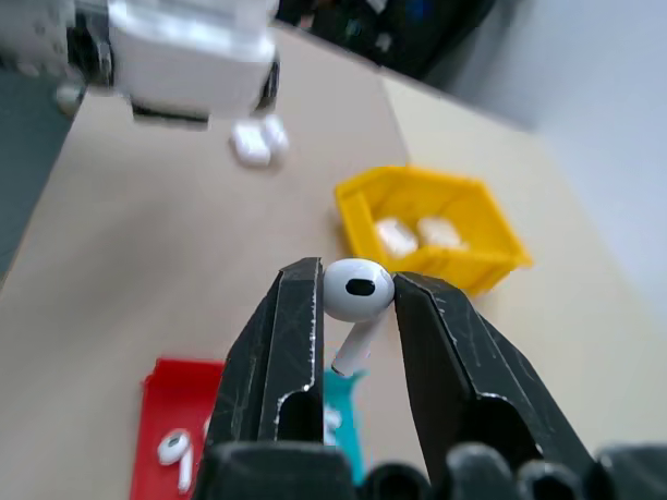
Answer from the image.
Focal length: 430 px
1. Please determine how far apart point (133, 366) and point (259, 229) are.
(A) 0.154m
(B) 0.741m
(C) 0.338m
A
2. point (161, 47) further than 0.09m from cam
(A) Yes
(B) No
A
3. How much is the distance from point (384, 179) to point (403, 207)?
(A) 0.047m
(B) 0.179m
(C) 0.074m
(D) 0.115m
A
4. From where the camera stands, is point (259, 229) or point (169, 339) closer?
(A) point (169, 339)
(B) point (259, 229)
A
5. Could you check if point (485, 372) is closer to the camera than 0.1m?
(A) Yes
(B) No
A
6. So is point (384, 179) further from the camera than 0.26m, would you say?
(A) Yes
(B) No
A
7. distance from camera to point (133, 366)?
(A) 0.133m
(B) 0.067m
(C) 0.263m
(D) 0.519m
C
